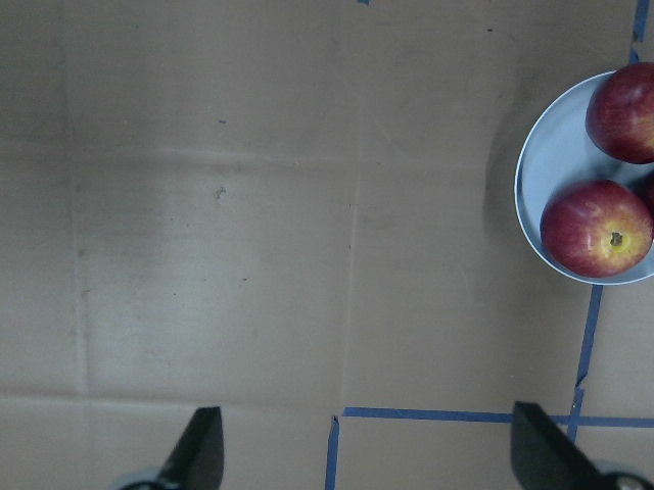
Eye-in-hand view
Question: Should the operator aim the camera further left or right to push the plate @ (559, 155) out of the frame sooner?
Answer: left

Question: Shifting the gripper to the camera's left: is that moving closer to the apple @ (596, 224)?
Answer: no

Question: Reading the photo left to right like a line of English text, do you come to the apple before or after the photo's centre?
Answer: after

